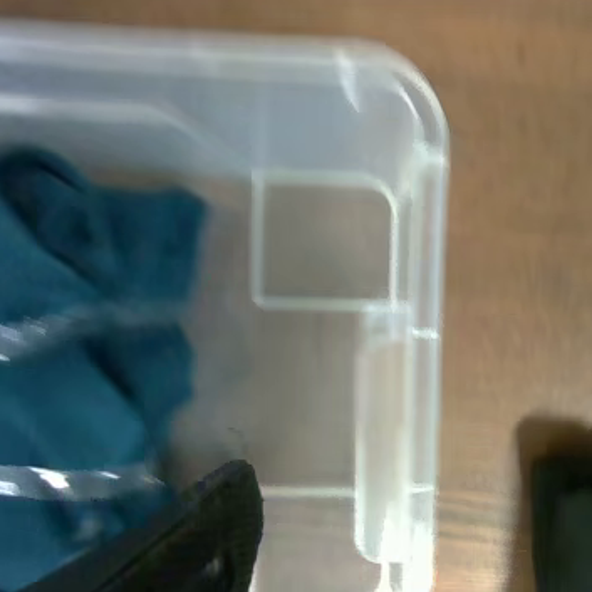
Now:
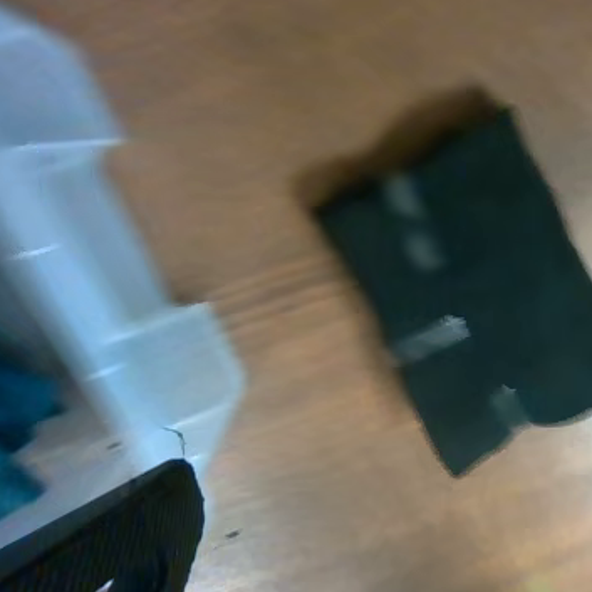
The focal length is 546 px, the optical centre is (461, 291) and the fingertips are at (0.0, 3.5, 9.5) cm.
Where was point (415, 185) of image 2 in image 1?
out of view
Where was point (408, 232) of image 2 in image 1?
out of view
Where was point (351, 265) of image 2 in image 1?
[540, 532]
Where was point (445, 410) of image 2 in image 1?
out of view
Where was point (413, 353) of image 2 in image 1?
out of view
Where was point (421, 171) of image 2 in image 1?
out of view
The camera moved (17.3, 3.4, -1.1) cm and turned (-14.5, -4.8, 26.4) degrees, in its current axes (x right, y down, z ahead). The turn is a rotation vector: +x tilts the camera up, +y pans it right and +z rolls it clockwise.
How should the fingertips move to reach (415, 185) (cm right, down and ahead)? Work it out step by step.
Same point in image 1: out of view, so can't triangulate
Depth by eye ≈ 29.8 cm
Right of the camera = (x − centre x) × depth ÷ focal length = (415 − 461) × 29.8 ÷ 546 = -2.5 cm
Down from the camera = (y − centre y) × depth ÷ focal length = (185 − 291) × 29.8 ÷ 546 = -5.8 cm
Offset = (right, down, depth) − fingertips = (-2.5, -5.8, 29.8) − (0.0, 3.5, 9.5) = (-2.5, -9.3, 20.3) cm
Between the fingers? no
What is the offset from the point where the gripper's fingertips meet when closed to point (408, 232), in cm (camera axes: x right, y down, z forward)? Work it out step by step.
Same point in image 1: out of view, so can't triangulate
Depth by eye ≈ 29.8 cm
Right of the camera = (x − centre x) × depth ÷ focal length = (408 − 461) × 29.8 ÷ 546 = -2.9 cm
Down from the camera = (y − centre y) × depth ÷ focal length = (232 − 291) × 29.8 ÷ 546 = -3.2 cm
Offset = (right, down, depth) − fingertips = (-2.9, -3.2, 29.8) − (0.0, 3.5, 9.5) = (-2.9, -6.7, 20.3) cm
Between the fingers? no
